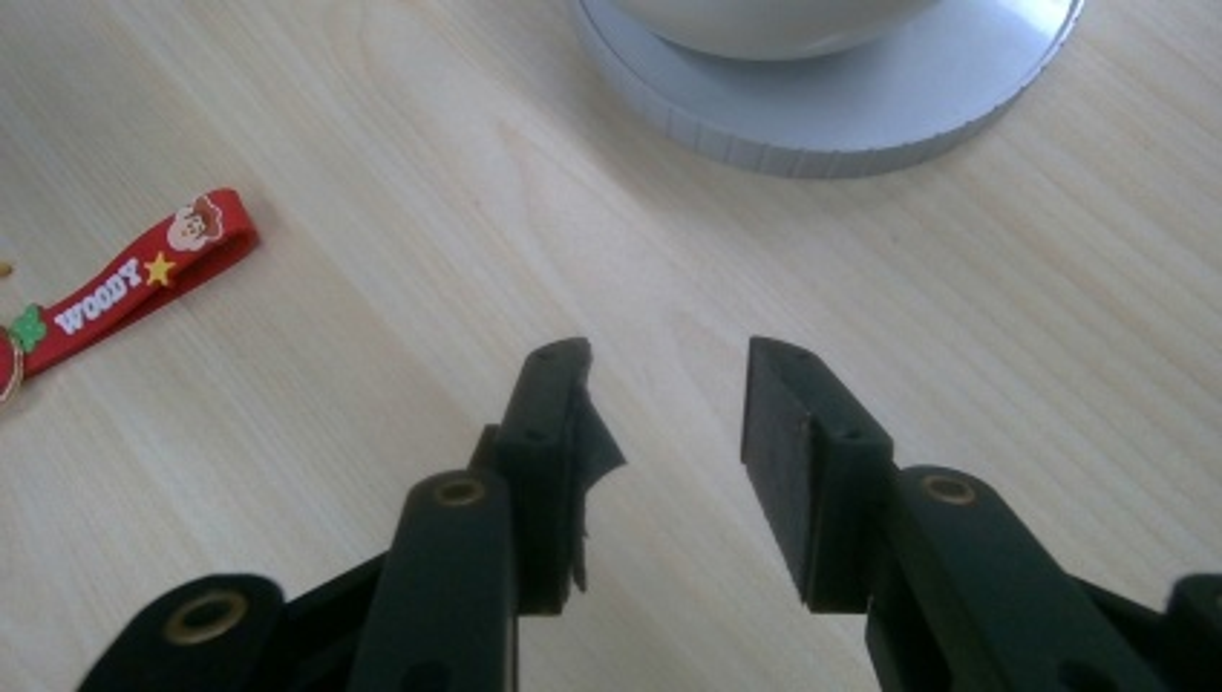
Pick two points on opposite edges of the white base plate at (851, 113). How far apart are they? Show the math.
Physical span ≈ 11.9 cm
Opposite edges: (615, 89), (1024, 89)
Apparent span = 1024 - 615 = 409 px
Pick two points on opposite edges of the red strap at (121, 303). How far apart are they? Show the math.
Physical span ≈ 1.6 cm
Opposite edges: (103, 272), (132, 321)
Apparent span = sqrt((132 - 103)^2 + (321 - 272)^2) = 57 px
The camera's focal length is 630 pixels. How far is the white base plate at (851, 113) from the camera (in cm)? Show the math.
Depth = focal length * physical span / apparent span = 630 * 11.9 / 409 = 18.3 cm
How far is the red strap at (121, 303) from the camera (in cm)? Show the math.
Depth = focal length * physical span / apparent span = 630 * 1.6 / 57 = 17.7 cm
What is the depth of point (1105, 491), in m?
0.168
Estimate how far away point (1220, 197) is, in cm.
18.4
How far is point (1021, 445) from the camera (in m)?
0.171
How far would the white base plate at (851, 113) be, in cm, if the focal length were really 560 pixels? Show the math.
Depth = focal length * physical span / apparent span = 560 * 11.9 / 409 = 16.3 cm
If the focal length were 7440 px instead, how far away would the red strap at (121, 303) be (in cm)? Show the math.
Depth = focal length * physical span / apparent span = 7440 * 1.6 / 57 = 208.8 cm
